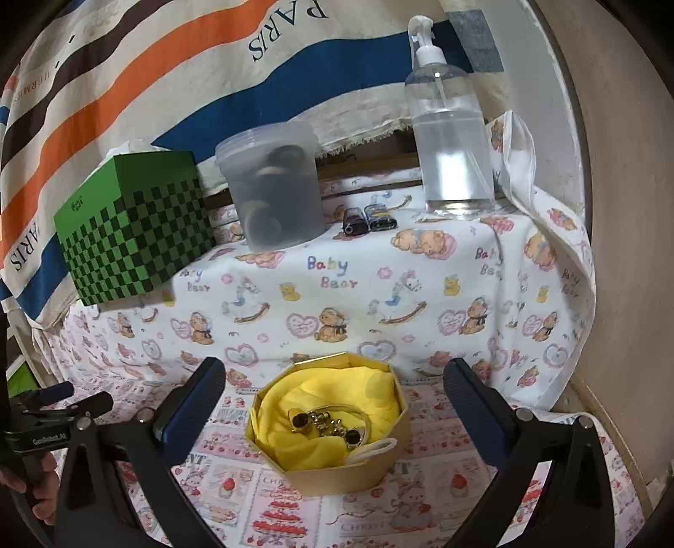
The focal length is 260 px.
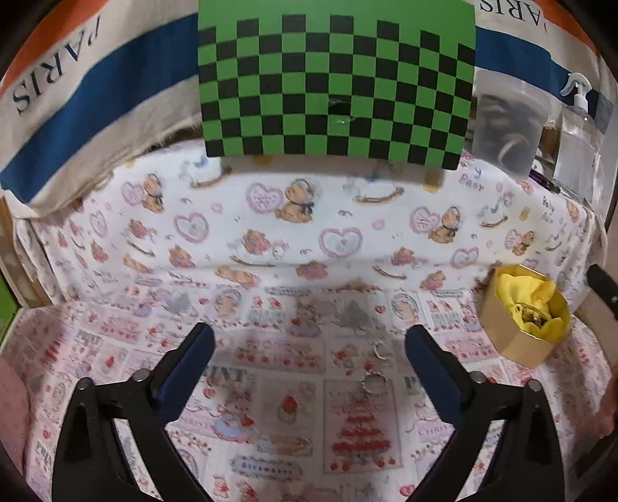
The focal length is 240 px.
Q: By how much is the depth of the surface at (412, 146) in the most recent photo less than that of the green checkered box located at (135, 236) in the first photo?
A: 45 millimetres
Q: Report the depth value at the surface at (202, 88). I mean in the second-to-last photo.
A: 208 millimetres
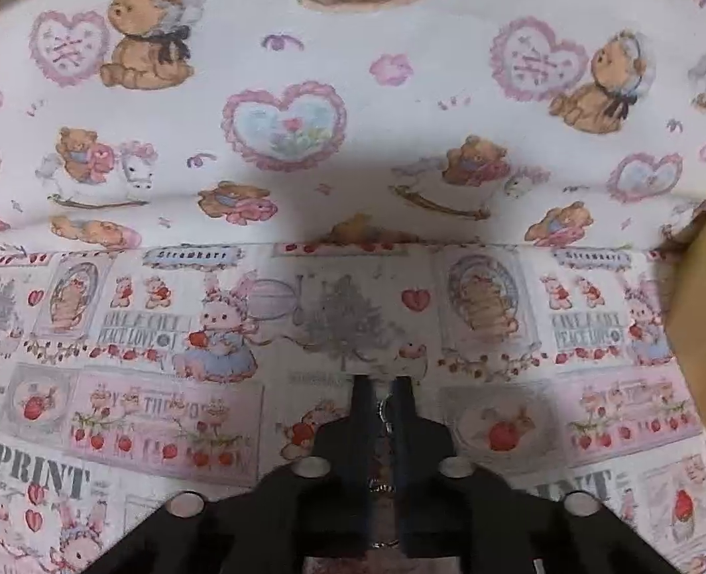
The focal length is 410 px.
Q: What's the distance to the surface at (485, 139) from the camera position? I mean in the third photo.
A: 114 millimetres
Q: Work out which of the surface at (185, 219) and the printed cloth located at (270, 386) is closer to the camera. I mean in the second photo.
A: the printed cloth located at (270, 386)
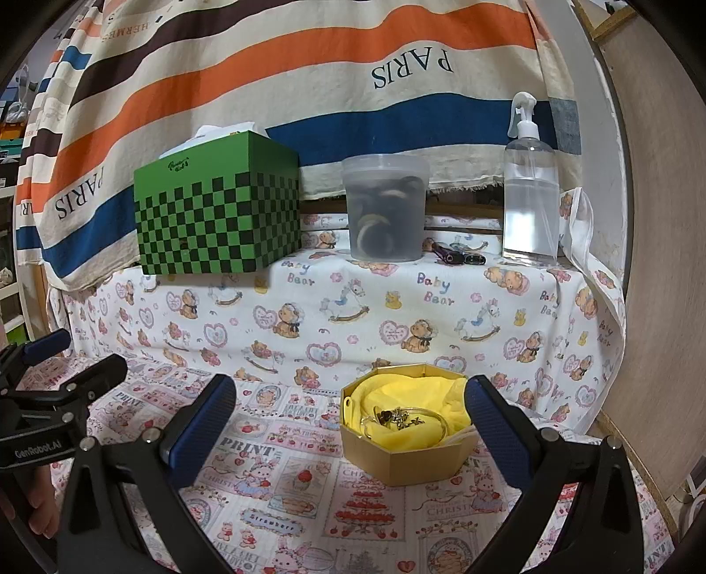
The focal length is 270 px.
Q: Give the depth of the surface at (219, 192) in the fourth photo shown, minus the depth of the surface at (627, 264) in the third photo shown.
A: 55 millimetres
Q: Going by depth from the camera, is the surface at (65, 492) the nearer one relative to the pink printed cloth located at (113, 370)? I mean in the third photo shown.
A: yes
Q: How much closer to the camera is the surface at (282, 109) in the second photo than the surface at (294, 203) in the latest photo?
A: 203 millimetres
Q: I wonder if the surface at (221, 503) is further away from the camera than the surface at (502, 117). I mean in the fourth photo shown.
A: no
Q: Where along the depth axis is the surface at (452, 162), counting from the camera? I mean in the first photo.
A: 199 millimetres
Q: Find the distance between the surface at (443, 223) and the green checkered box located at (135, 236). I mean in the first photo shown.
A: 259 millimetres
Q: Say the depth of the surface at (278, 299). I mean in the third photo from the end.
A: 224 millimetres
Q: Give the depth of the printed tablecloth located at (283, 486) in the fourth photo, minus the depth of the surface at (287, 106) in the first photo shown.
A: -62 millimetres
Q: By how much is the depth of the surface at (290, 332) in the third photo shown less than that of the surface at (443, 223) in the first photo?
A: 43 millimetres
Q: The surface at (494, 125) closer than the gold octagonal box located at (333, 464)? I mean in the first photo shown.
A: no
